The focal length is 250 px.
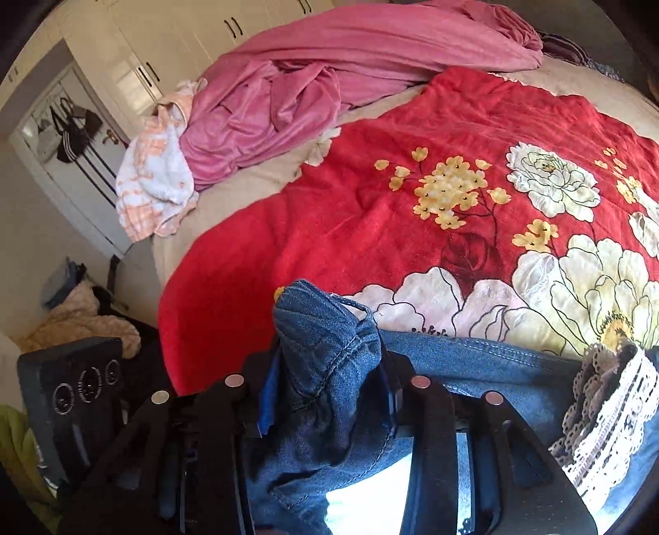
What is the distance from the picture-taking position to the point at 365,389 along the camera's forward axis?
9.2 cm

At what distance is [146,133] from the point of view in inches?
16.74

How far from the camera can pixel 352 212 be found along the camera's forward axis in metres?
0.239

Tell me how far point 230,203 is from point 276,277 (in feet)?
0.766

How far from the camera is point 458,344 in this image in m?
0.124

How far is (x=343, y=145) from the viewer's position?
295 millimetres

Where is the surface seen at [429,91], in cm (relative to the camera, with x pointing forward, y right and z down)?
(36.4, 19.5, -34.3)

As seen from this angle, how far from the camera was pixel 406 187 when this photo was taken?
0.747 feet

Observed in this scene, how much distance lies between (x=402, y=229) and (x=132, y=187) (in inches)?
23.59

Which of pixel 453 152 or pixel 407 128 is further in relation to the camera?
pixel 407 128

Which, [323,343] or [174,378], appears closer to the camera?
[323,343]

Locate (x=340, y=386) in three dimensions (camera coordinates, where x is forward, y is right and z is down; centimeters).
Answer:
(8.6, 0.5, 4.2)

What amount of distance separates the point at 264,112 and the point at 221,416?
542 millimetres

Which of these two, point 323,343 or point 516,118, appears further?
point 516,118

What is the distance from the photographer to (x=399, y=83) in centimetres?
45.6

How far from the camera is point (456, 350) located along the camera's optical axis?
0.122m

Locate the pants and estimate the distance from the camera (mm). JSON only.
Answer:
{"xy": [330, 362], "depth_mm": 89}

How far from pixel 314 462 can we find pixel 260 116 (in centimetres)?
55.4
